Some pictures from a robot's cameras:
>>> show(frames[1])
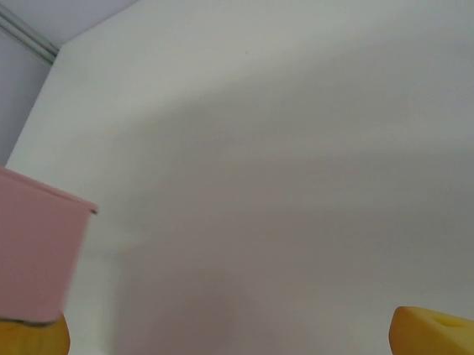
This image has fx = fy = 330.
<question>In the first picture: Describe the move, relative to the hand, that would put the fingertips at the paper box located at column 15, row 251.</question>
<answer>left: 0.053 metres, up: 0.027 metres and back: 0.002 metres</answer>
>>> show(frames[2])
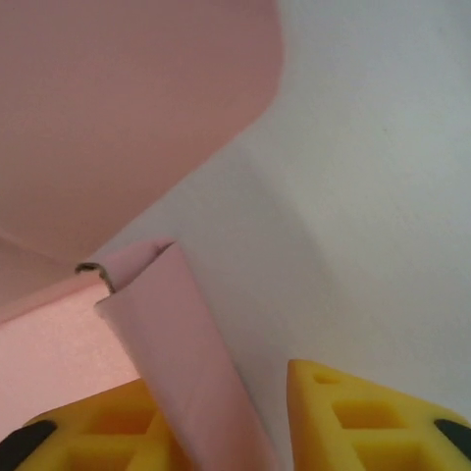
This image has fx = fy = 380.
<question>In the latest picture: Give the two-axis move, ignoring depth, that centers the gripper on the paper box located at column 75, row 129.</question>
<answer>left: 0.040 metres and up: 0.057 metres</answer>
